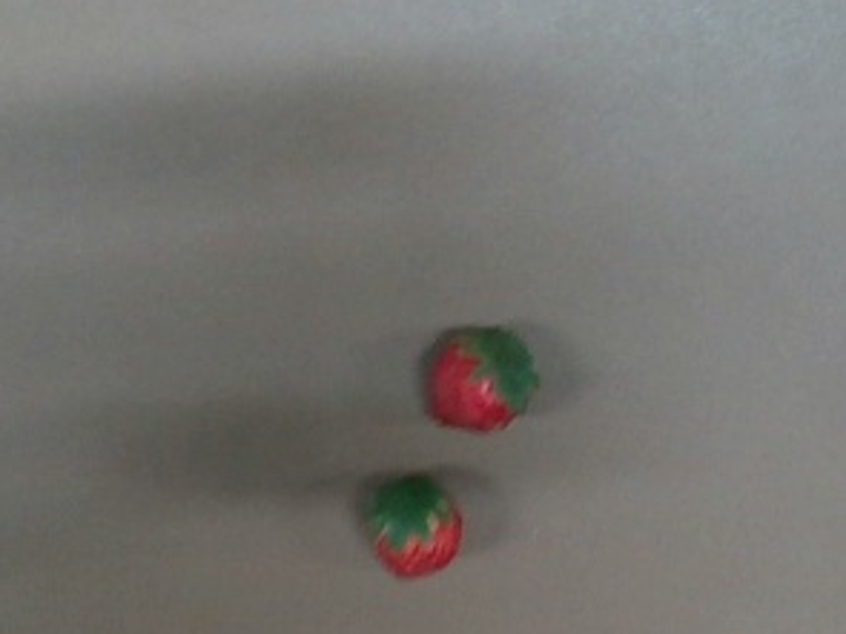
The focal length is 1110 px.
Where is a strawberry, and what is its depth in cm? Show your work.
Location: (480, 377)
Edges: (428, 380), (537, 380)
Span in the image = 537 - 428 = 109 px
True span ≈ 3.5 cm
Depth = focal length · true span / span in the image = 1110 · 3.5 / 109 = 35.6 cm
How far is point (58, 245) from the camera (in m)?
0.360
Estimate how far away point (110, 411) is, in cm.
37.8
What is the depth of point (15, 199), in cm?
35.6
